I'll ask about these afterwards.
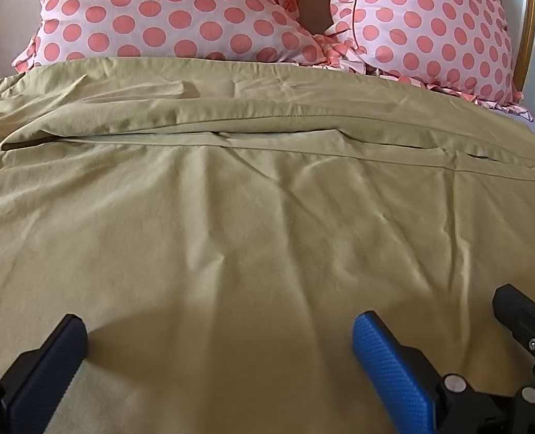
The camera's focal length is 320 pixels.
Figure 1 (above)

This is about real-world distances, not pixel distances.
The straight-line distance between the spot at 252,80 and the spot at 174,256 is 272 millimetres.
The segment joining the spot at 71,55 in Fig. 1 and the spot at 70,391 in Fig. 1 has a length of 404 millimetres.
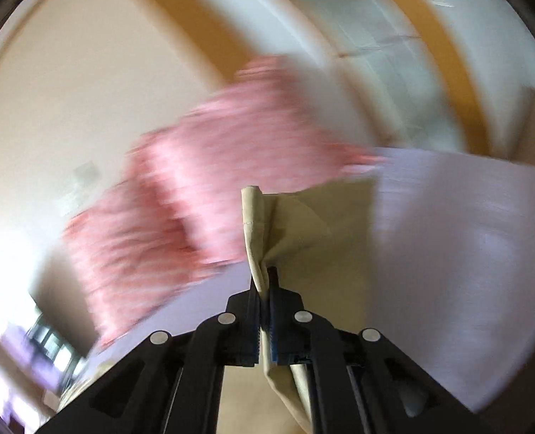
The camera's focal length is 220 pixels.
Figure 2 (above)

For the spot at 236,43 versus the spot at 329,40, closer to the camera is the spot at 236,43.
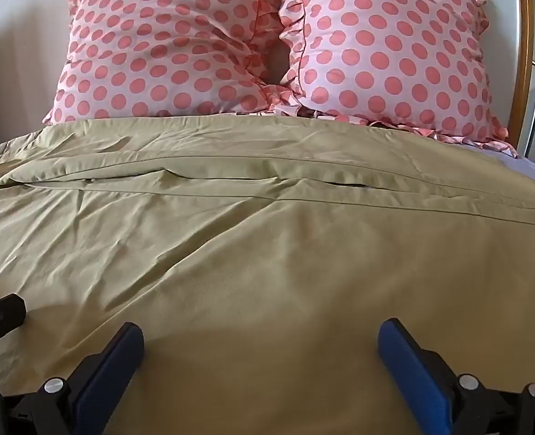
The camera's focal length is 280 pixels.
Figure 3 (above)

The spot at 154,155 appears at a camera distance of 240 millimetres.
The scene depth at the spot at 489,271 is 141 millimetres.
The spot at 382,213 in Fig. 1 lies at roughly 177 millimetres from the camera.
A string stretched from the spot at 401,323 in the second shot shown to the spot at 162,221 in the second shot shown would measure 610 millimetres.
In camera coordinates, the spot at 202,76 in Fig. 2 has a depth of 541 millimetres.
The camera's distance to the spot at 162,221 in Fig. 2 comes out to 580 millimetres.
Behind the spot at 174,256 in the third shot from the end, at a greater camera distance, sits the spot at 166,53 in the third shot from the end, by 217 millimetres.
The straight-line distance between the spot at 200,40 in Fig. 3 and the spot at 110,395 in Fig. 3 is 525 millimetres.
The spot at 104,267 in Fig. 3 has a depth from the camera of 147 millimetres.
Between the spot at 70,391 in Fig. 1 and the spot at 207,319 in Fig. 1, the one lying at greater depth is the spot at 207,319 in Fig. 1.
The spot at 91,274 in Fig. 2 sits 517 millimetres from the camera.
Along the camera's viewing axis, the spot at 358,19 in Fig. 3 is 350 millimetres out.
